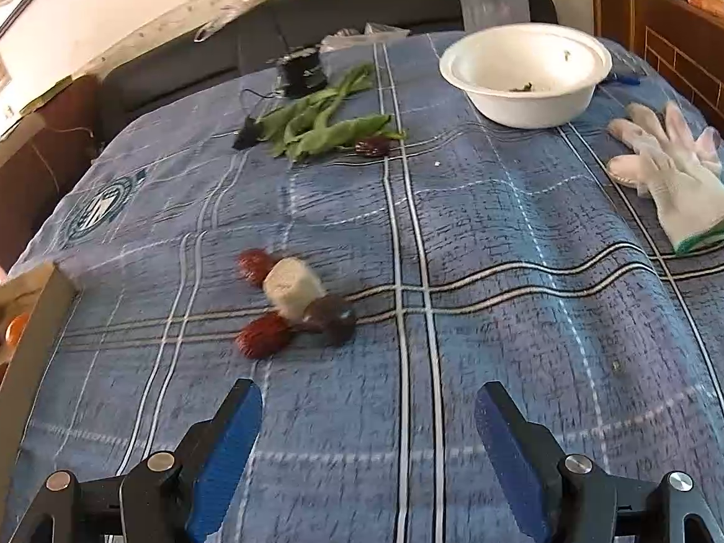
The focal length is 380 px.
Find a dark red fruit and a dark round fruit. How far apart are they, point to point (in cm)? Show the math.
Dark red fruit: at (267, 334), depth ≈ 19.1 cm
Dark round fruit: at (329, 315), depth ≈ 18.3 cm
Gap across the image ≈ 3.5 cm
Depth gap = 19.1 − 18.3 = 0.8 cm
Distance = √(gap across the image² + depth gap²) = √(3.5² + 0.8²) = 3.6 cm
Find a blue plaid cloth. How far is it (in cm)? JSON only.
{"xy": [484, 253], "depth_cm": 19.7}
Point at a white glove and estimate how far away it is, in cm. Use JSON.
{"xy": [670, 166], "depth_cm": 17.9}
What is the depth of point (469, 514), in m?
0.125
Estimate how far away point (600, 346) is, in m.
0.154
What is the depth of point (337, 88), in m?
0.392
